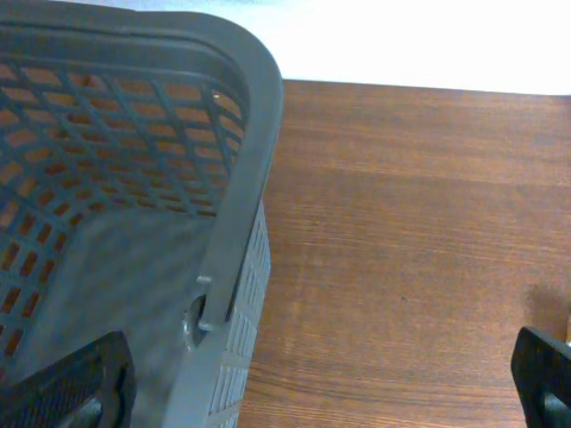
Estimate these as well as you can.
From the hand camera's perspective, the grey basket seen at <113, 106> is offset from the gripper centerline by 0.6 in up.
Only counting the approach direction, the grey basket seen at <113, 106> is forward of the fingertip plane by 9.3 in.
To line up with the grey basket seen at <113, 106>, the gripper must shift left.
